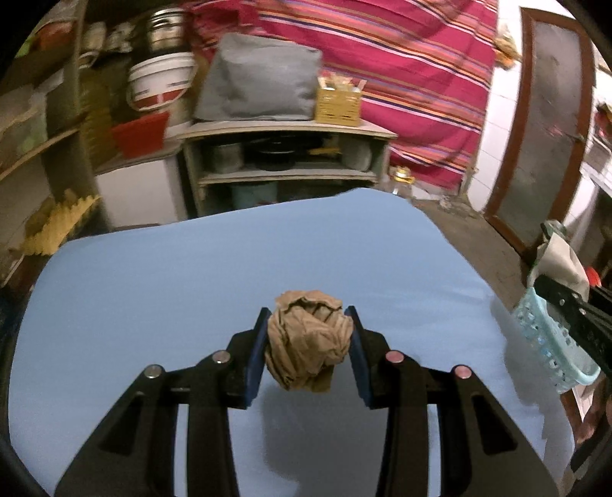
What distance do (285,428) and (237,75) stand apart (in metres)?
0.940

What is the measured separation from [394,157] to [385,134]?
55.8cm

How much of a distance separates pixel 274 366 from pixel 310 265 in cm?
18.9

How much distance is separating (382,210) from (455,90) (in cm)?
131.8

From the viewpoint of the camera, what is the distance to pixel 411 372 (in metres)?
0.066

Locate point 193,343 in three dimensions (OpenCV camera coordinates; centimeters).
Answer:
(-10.6, 8.6, 19.1)

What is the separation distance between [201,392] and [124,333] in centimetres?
21.1

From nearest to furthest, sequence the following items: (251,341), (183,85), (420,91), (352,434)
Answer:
1. (251,341)
2. (352,434)
3. (183,85)
4. (420,91)

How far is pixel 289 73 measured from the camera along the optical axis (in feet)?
2.125

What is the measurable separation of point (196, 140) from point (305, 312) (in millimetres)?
829

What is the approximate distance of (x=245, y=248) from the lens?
29.2 cm

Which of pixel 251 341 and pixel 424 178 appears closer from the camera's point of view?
pixel 251 341

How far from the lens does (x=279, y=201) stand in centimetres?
110.4

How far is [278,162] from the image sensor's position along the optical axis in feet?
2.796

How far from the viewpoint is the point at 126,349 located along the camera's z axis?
17.1 cm

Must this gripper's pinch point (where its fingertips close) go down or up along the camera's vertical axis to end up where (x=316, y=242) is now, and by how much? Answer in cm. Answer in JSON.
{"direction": "up", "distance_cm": 4.6}

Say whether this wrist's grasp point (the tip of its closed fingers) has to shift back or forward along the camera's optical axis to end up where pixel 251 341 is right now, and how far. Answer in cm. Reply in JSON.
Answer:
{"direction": "back", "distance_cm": 4.4}

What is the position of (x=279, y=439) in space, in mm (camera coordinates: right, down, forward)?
(-20, 141, 134)

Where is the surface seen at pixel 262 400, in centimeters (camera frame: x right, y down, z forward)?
(-3.5, 11.9, 15.8)

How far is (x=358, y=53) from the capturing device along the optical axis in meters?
0.823

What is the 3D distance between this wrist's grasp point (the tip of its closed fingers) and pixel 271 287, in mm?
124

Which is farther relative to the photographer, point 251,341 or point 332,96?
point 332,96

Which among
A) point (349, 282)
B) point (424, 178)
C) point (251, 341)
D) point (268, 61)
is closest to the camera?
point (251, 341)

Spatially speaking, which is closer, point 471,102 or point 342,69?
point 342,69

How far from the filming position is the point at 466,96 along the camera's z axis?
38.49 inches

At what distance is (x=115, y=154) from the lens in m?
0.645

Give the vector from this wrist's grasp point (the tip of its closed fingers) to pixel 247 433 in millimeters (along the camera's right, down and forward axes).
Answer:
(-45, 104, 5)
